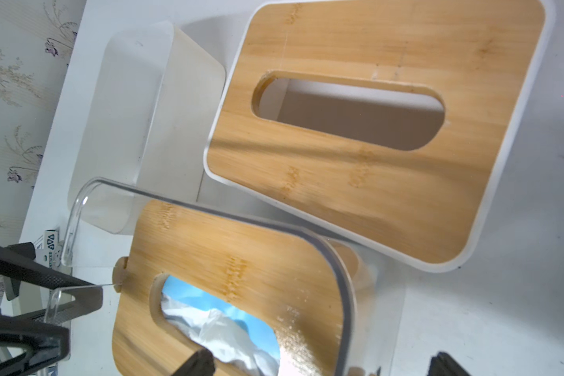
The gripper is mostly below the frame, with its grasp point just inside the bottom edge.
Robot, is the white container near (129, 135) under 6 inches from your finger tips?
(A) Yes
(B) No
B

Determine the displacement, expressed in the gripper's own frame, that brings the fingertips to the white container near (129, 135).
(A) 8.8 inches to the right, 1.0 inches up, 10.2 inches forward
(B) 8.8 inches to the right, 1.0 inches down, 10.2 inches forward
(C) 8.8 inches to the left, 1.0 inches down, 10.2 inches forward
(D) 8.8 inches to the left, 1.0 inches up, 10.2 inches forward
D

